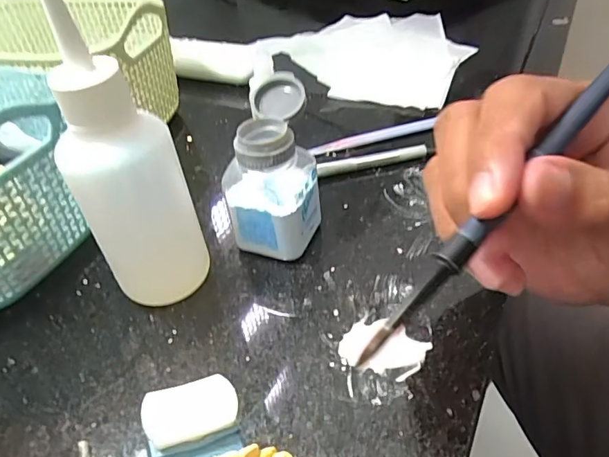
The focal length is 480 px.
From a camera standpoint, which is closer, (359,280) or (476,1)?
(359,280)

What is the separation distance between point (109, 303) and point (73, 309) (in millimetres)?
19

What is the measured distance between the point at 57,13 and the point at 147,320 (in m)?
0.140

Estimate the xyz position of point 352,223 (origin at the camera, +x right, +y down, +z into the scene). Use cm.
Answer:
(2.9, -0.3, 28.2)

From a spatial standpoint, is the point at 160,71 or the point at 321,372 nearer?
the point at 321,372

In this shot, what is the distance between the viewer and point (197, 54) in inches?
18.11

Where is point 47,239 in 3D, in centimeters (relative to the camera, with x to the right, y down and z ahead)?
(-13.4, 0.6, 25.4)

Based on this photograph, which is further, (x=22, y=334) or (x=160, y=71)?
(x=160, y=71)

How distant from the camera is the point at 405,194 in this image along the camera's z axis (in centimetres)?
29.7

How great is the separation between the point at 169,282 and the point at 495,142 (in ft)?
0.543

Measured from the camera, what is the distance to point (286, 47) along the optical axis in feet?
1.429

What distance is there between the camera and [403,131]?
347 millimetres

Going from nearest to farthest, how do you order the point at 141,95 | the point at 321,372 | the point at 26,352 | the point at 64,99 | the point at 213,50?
the point at 64,99 < the point at 321,372 < the point at 26,352 < the point at 141,95 < the point at 213,50

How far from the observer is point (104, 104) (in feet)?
0.603

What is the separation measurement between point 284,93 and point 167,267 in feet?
0.362

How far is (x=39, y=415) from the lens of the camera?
0.680ft

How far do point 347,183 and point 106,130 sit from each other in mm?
163

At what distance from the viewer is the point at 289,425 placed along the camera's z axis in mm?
194

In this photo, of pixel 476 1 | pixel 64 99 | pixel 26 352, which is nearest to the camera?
pixel 64 99

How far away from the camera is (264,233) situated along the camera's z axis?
251mm

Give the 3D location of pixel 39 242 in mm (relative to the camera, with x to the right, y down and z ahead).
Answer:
(-136, 7, 250)

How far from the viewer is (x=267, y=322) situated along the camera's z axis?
0.232 metres

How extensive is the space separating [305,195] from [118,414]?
0.429ft
